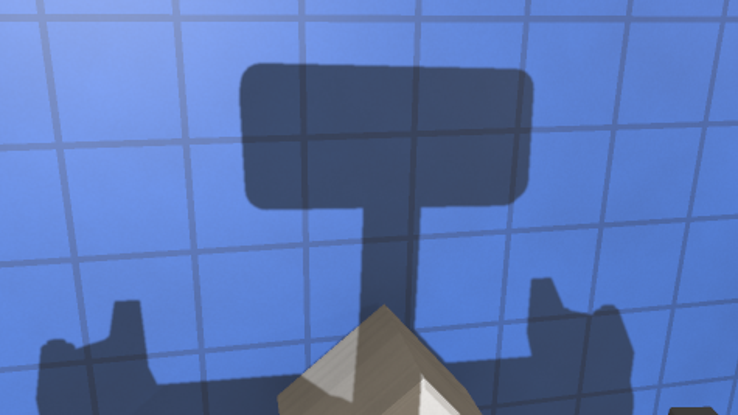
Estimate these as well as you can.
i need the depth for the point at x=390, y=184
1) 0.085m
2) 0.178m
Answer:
2
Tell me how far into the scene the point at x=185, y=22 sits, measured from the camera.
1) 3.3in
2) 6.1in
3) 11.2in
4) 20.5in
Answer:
2
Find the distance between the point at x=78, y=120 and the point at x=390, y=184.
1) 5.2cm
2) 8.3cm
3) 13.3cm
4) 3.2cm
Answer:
2
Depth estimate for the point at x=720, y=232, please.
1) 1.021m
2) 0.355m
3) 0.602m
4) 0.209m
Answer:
4
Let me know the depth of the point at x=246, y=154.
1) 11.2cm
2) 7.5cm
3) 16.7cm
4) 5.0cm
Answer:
3
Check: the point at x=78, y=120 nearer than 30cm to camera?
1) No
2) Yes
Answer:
2
